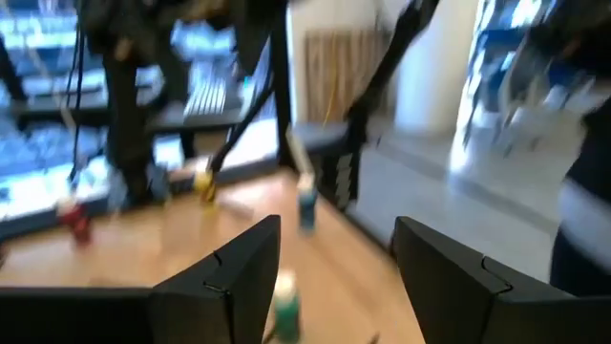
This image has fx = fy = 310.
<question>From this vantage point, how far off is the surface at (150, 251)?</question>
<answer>55.2cm</answer>
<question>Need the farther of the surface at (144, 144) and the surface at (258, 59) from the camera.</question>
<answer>the surface at (144, 144)</answer>
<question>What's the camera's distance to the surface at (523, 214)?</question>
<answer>206.7cm</answer>
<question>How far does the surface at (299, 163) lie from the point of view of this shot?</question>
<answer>76.6cm</answer>
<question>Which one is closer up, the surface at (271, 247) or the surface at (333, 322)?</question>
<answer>the surface at (271, 247)</answer>
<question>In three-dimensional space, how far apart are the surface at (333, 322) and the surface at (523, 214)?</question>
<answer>218.1cm</answer>
